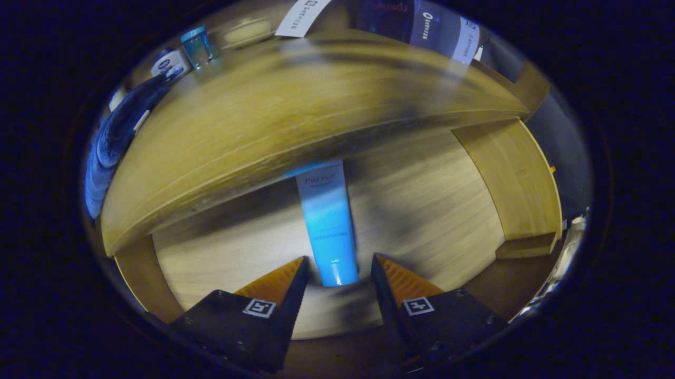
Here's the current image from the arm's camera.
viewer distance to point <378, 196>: 15.3 cm
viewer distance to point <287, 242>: 14.0 cm
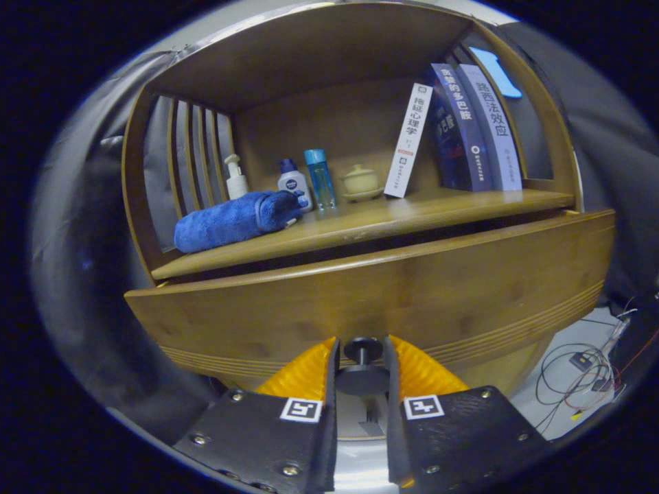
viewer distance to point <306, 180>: 45.1 cm
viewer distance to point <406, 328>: 14.4 cm
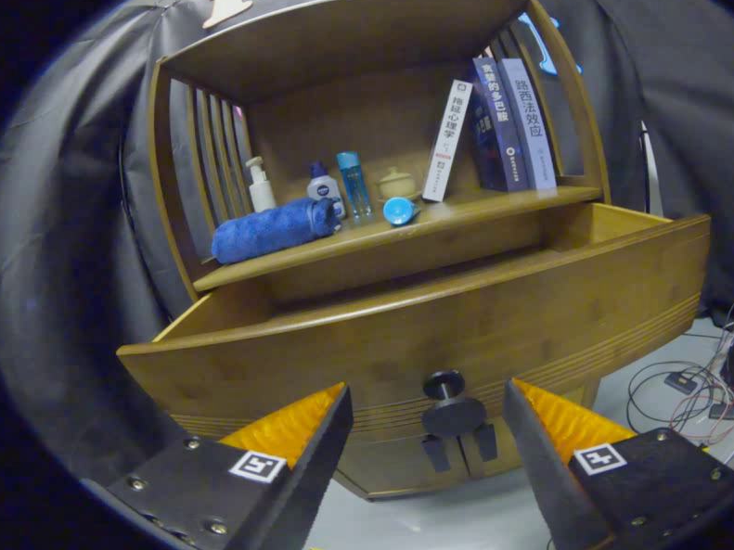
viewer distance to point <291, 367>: 15.1 cm
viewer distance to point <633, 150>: 60.9 cm
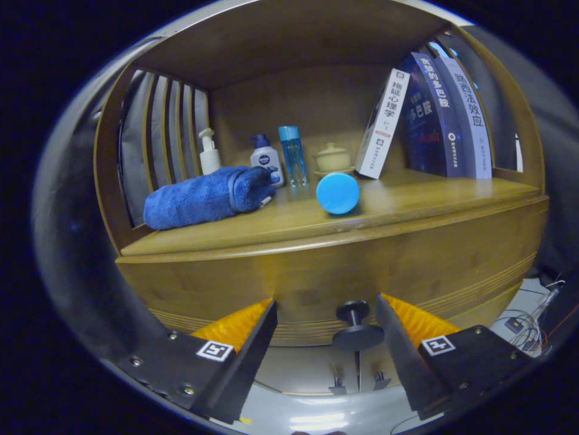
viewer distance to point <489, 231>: 9.9 cm
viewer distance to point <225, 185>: 20.8 cm
